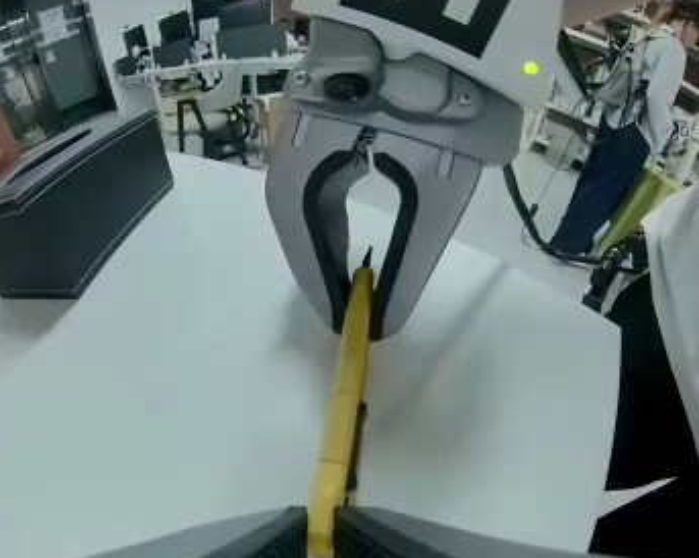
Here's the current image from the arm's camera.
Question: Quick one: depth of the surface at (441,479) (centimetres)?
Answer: 12.1cm

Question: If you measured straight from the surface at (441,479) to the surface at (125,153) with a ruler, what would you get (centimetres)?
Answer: 36.3cm

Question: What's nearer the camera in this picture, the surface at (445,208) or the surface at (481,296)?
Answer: The surface at (445,208)

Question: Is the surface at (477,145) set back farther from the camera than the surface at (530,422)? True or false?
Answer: False

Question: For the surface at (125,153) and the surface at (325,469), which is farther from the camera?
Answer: The surface at (125,153)

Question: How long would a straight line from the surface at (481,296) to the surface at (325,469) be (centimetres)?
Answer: 17.2cm

